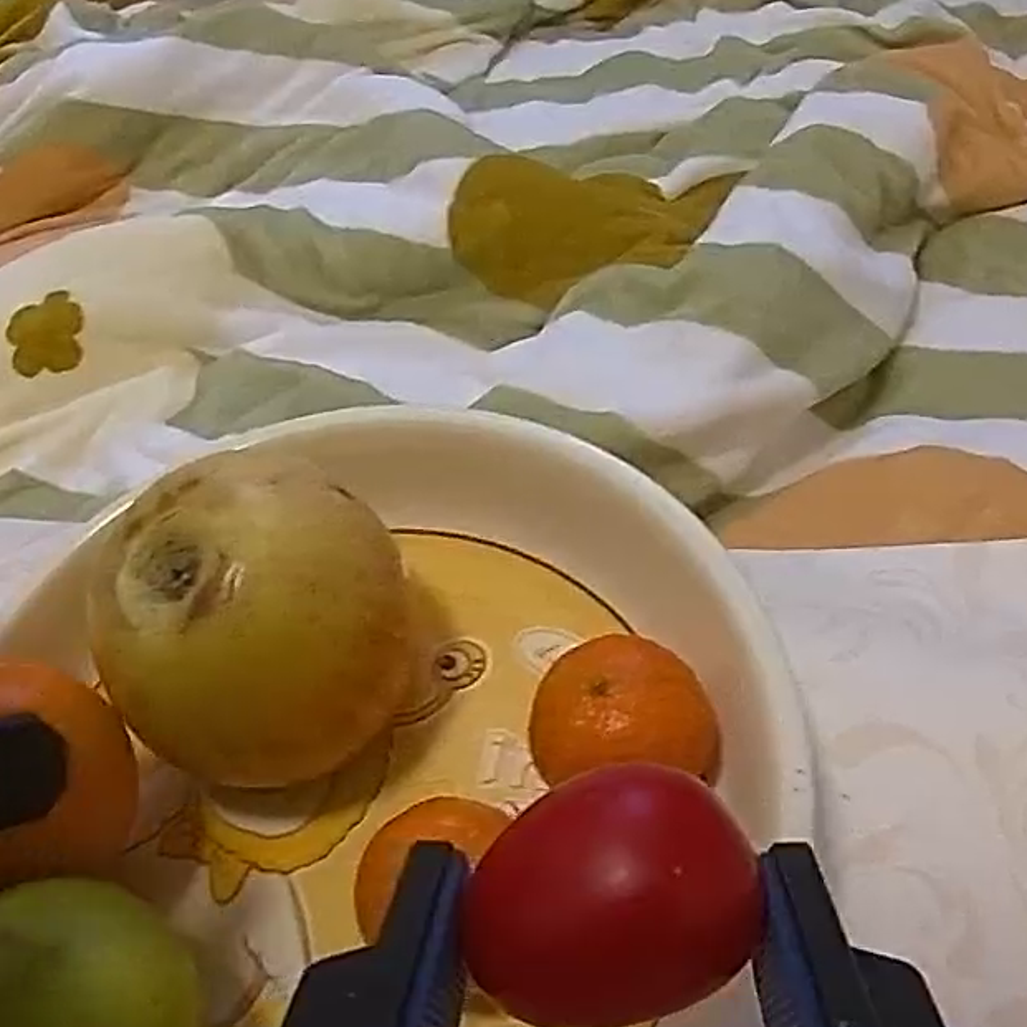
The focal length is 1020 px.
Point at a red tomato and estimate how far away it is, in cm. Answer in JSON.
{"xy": [616, 905], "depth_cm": 10.3}
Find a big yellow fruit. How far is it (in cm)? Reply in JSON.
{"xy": [248, 599], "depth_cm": 18.1}
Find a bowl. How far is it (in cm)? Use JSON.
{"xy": [533, 539], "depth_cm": 24.3}
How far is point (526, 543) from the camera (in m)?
0.244
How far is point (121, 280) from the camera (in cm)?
61.4
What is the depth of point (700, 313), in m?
0.472
